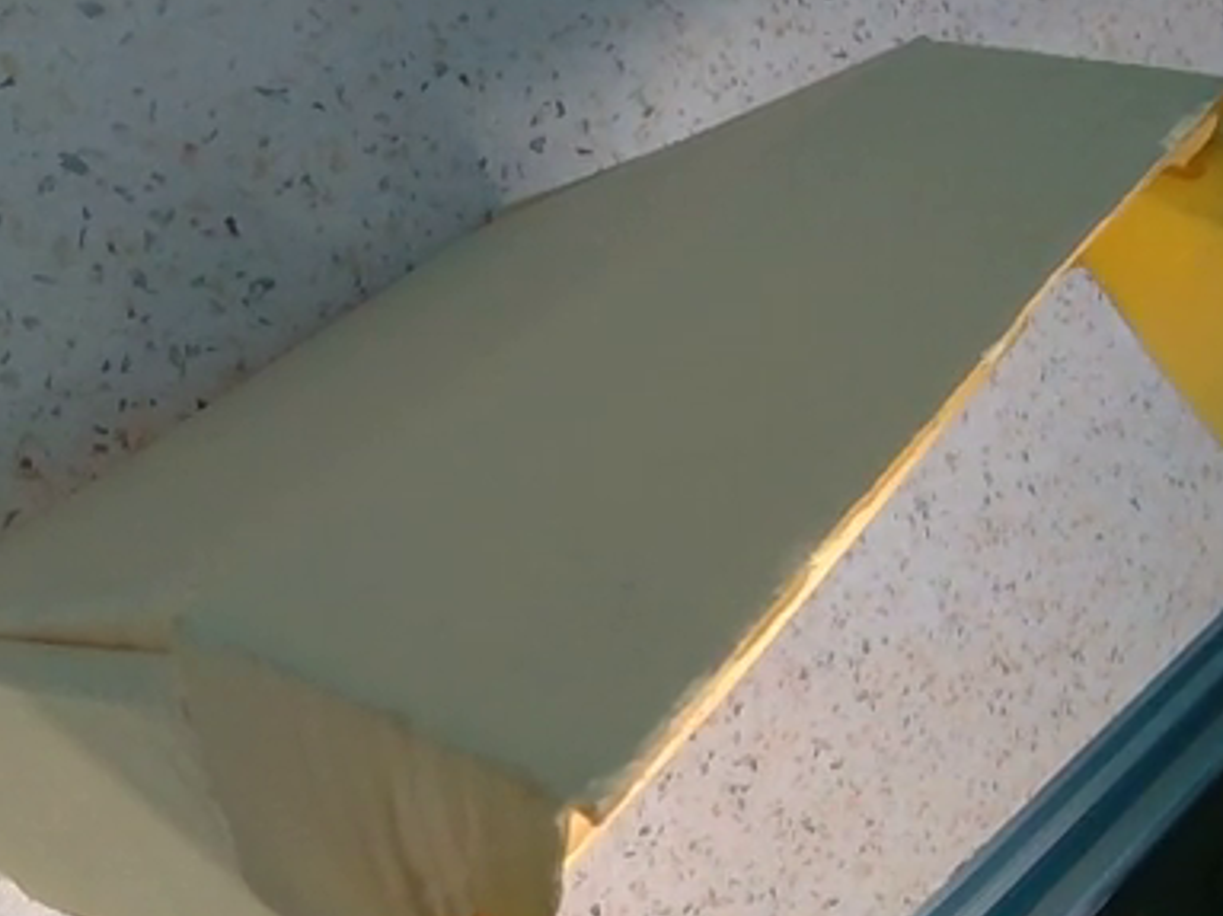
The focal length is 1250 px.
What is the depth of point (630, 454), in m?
0.107
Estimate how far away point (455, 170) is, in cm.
24.8
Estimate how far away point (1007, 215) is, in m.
0.130
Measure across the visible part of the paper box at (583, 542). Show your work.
True size ≈ 16.6 cm
Opposite edges: (39, 896), (1145, 177)
Size in pixels = √((1145 − 39)² + (896 − 177)²) = 1319 px
